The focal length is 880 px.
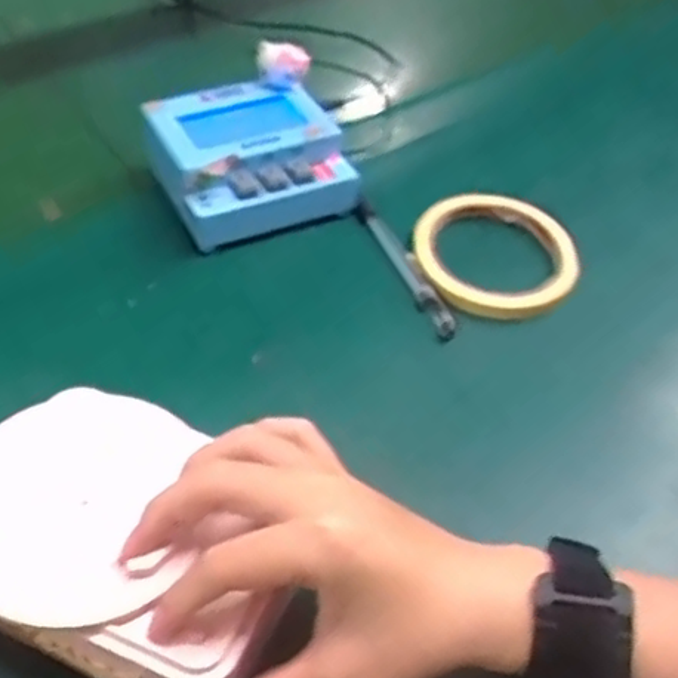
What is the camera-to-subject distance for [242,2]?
1.297 meters

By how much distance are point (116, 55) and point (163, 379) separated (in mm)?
334

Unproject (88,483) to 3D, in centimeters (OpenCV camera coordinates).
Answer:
(-10.1, 5.8, 35.3)

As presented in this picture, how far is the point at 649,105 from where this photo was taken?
32.78 inches

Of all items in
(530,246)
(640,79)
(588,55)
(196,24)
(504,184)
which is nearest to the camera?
(530,246)

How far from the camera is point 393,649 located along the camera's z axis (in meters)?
0.306

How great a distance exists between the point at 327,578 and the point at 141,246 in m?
0.299

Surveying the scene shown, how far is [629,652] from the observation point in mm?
314

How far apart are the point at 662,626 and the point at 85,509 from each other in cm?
22.0

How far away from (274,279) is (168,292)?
0.065 metres

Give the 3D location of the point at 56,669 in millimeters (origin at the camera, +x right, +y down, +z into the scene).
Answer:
(-111, 130, 345)

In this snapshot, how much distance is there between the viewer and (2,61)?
75.2 cm

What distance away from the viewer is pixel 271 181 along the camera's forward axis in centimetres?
51.1

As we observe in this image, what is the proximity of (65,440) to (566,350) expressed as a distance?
0.270 metres

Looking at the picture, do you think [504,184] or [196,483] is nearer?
[196,483]

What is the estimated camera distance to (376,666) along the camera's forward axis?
30.7cm

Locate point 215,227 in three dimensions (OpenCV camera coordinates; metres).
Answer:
(-0.071, -0.064, 0.504)

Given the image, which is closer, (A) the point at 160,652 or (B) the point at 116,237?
(A) the point at 160,652

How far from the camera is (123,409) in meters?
0.376

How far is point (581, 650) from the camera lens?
0.318 meters

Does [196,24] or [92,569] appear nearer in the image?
[92,569]

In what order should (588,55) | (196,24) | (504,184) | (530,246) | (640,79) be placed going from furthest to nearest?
(504,184), (588,55), (640,79), (196,24), (530,246)

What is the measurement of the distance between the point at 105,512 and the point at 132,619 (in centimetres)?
4.6
